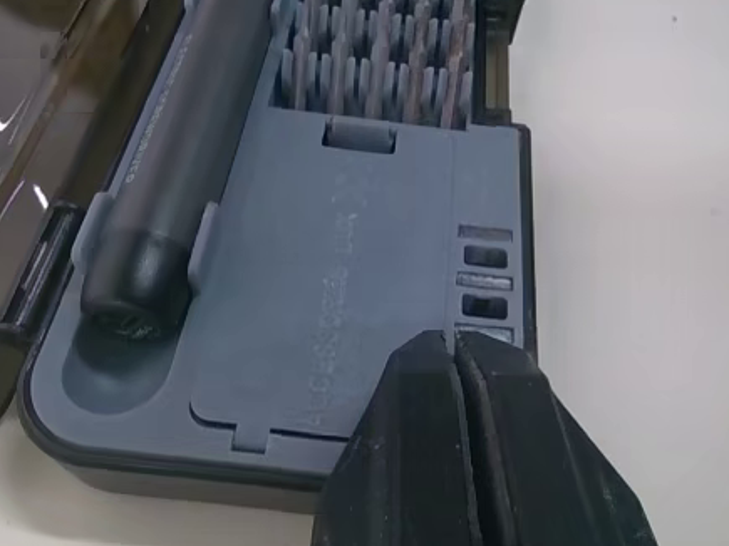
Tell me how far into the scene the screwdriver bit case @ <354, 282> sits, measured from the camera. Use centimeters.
11.2cm
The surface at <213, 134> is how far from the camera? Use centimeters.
12.2cm
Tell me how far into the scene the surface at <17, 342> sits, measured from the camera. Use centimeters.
11.3cm
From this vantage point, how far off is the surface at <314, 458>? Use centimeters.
9.5cm
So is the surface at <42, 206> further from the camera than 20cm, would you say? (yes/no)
no
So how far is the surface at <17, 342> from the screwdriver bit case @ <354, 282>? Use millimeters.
58mm
